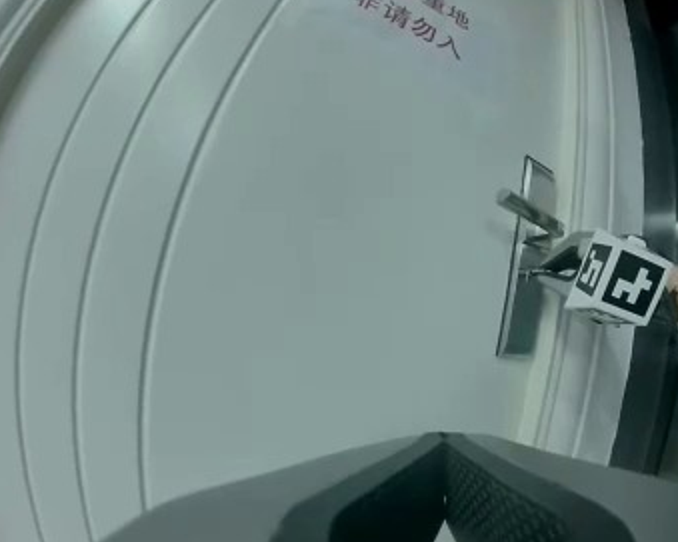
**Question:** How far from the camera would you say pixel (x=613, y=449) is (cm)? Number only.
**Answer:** 39.7

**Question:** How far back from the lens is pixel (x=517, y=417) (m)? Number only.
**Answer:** 0.383

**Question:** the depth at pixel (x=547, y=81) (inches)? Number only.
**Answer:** 17.3

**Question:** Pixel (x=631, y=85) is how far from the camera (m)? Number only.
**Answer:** 0.488

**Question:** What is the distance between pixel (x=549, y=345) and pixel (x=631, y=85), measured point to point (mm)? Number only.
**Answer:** 784

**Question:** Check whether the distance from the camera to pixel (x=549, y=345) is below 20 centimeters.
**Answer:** No.

